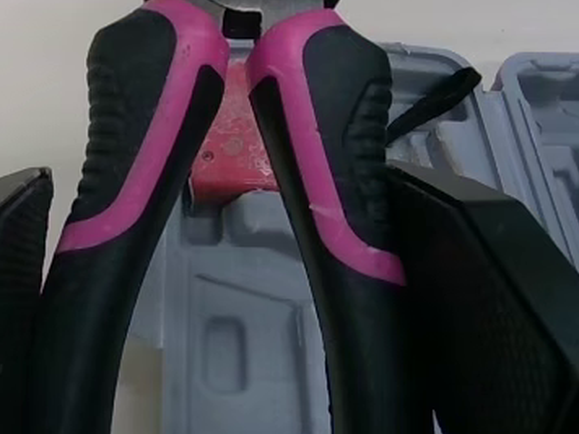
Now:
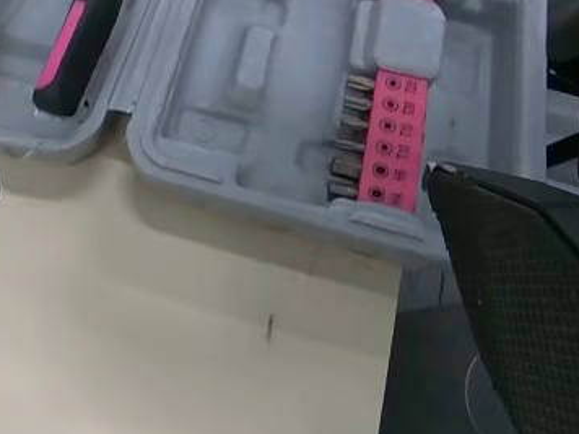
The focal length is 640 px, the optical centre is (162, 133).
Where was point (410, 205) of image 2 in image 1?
out of view
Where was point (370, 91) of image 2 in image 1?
out of view
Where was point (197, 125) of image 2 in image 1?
out of view
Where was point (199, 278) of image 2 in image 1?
out of view
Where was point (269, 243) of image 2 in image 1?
out of view
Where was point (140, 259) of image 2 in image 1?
out of view
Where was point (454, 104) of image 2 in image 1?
out of view
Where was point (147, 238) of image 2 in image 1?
out of view
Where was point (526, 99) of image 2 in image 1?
out of view
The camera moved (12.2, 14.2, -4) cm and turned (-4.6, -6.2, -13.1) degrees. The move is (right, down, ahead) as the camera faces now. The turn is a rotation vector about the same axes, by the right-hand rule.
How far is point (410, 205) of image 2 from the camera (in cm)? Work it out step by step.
In image 1: out of view, so can't triangulate
Estimated depth ≈ 17.9 cm
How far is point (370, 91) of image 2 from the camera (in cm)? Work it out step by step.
In image 1: out of view, so can't triangulate
Estimated depth ≈ 20.2 cm
